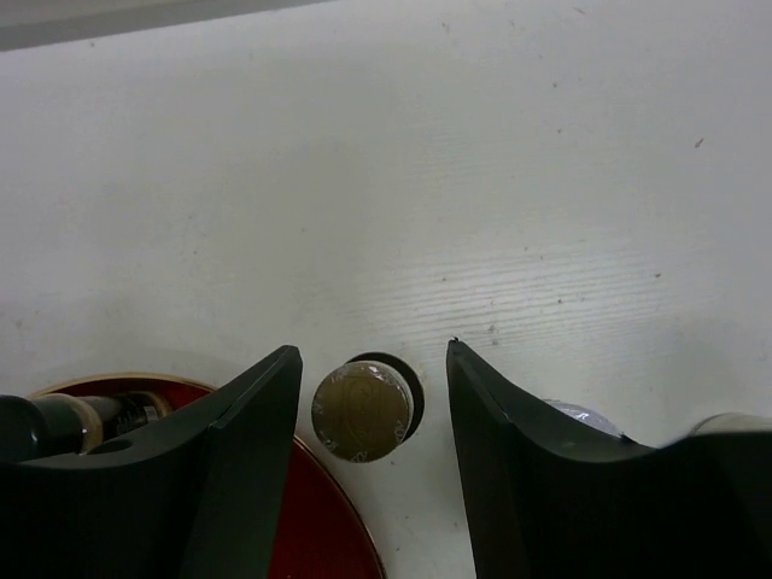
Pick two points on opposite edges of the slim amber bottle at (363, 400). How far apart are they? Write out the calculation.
Physical span: about 2.7 cm
Edge pixels: (341, 367), (395, 448)
Span in the image = sqrt((395 - 341)^2 + (448 - 367)^2) = 97 px
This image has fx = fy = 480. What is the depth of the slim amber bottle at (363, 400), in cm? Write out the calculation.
Distance from the camera = focal length * physical span / span in the image = 480 * 2.7 / 97 = 13.4 cm
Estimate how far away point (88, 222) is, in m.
0.31
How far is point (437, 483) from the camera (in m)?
0.27
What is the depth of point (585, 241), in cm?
28.9
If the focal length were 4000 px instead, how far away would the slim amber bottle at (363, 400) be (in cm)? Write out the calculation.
Distance from the camera = focal length * physical span / span in the image = 4000 * 2.7 / 97 = 111.3 cm
